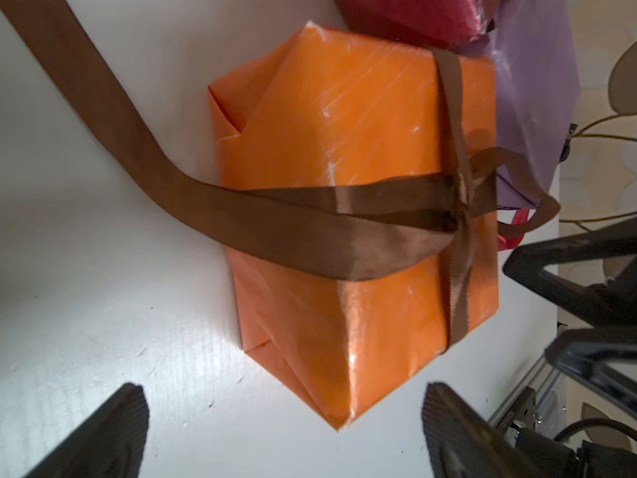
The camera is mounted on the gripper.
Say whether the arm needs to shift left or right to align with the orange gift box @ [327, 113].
For the orange gift box @ [327, 113], it's right.

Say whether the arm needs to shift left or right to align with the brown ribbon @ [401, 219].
For the brown ribbon @ [401, 219], it's right.

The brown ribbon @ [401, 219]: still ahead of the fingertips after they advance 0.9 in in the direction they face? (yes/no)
Yes

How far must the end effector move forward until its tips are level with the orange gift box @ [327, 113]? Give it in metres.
That'd be 0.044 m.

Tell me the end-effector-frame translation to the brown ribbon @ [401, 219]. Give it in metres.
You'd move 0.045 m right, 0.030 m up and 0.051 m forward.

